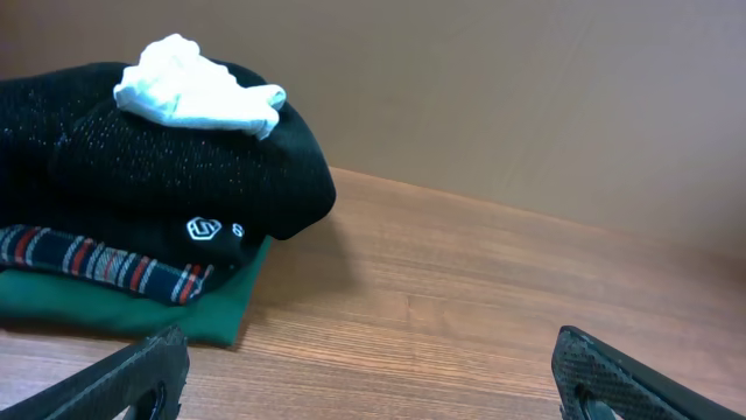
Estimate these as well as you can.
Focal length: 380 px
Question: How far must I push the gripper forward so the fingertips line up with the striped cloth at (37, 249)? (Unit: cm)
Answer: 14.6 centimetres

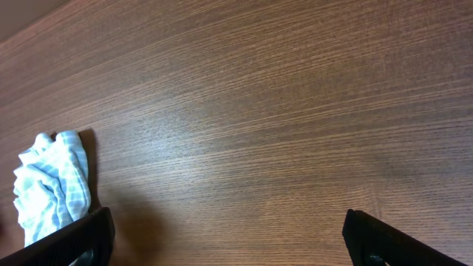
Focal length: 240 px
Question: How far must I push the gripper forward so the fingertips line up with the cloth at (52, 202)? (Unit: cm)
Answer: 16.1 centimetres

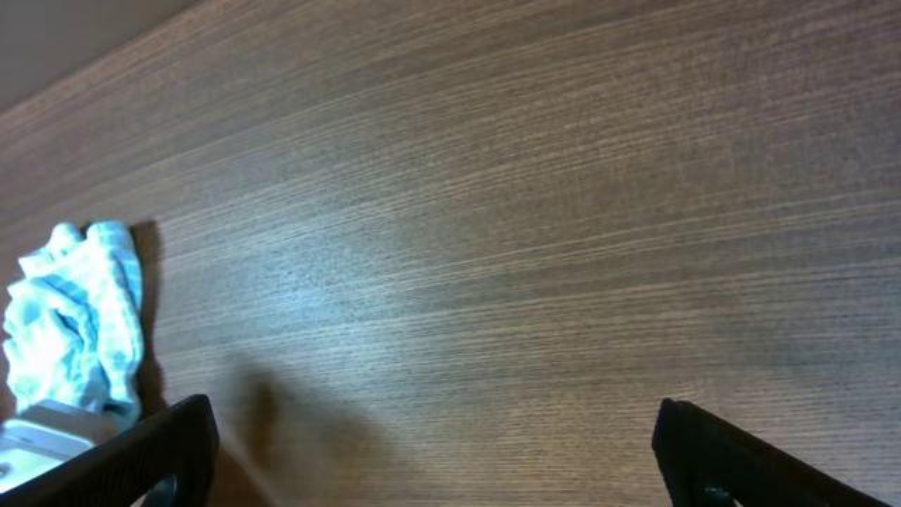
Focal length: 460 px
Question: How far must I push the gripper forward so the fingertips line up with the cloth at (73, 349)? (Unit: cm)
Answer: 18.4 centimetres

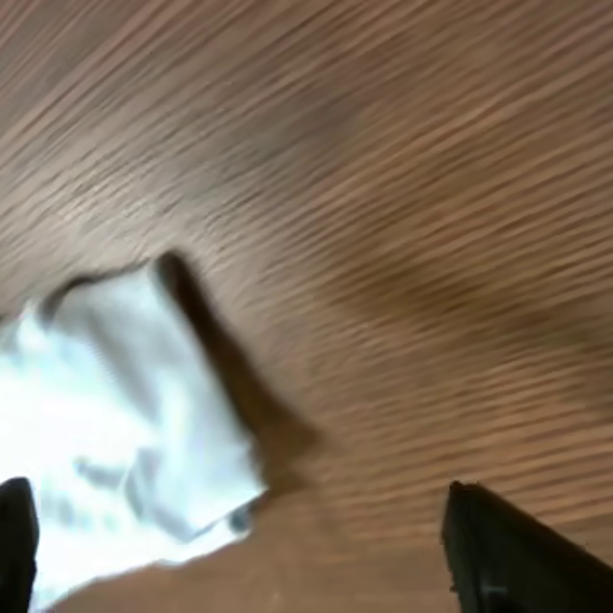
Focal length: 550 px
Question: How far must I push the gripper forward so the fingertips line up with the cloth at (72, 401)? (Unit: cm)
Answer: 7.0 centimetres

